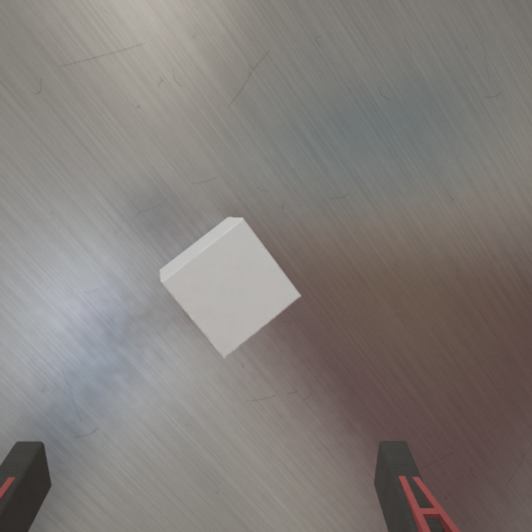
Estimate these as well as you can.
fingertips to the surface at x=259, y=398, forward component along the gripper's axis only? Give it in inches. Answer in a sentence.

The forward distance from the fingertips along the tool axis to the surface at x=259, y=398 is 4.5 inches.

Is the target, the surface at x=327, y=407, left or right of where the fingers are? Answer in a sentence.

For alignment with the surface at x=327, y=407, the direction of travel is right.

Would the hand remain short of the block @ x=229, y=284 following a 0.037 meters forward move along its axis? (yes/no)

yes

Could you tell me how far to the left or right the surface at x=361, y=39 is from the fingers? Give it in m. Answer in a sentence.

For the fingers to line up with the surface at x=361, y=39, the hand should shift 0.071 meters to the right.

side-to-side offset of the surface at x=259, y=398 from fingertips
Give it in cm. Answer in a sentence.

Seen from the wrist camera, the surface at x=259, y=398 is offset from the fingertips by 1.4 centimeters to the right.

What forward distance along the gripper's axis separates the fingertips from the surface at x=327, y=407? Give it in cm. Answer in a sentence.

Along the tool axis, the surface at x=327, y=407 sits beyond the tool tip by 12.1 centimeters.

